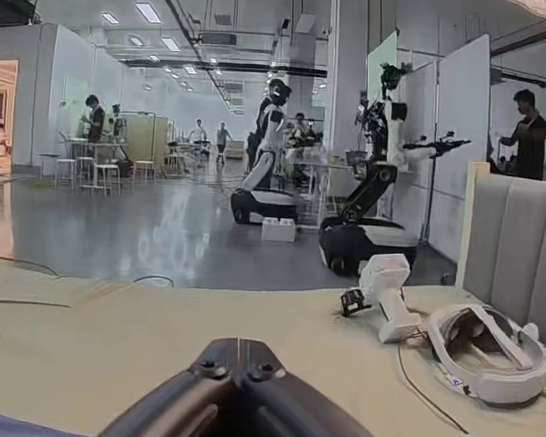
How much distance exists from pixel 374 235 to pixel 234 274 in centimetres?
97.2

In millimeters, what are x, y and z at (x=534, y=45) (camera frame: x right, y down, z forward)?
(5538, -3376, 6305)

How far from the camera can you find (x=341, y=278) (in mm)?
2609

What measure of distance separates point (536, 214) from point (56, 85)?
713.8 cm

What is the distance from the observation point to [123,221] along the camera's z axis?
371.7cm

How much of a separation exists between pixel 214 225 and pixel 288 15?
5.185 meters

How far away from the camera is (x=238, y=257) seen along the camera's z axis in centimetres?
293.1

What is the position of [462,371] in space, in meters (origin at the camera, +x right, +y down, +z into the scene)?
(0.325, 0.267, 0.586)

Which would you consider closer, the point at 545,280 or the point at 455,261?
the point at 545,280

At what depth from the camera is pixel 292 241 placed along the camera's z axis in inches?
137.96

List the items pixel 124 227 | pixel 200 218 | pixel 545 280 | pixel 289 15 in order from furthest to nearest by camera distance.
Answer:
1. pixel 289 15
2. pixel 200 218
3. pixel 124 227
4. pixel 545 280

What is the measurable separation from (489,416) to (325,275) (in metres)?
2.149

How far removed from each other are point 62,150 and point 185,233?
4151mm

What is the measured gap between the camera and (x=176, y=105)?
6.726m

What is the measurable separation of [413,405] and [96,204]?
4.428 m

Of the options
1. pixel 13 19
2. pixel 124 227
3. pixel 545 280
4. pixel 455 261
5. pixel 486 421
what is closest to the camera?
pixel 486 421

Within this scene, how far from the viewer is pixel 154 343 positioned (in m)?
0.696

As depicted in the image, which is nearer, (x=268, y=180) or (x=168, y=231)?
(x=168, y=231)

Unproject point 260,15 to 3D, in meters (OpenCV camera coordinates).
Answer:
(-0.198, -4.011, 6.969)

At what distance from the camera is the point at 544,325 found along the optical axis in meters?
0.707

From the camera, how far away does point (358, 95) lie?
560.3cm

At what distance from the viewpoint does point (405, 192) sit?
393.2 centimetres
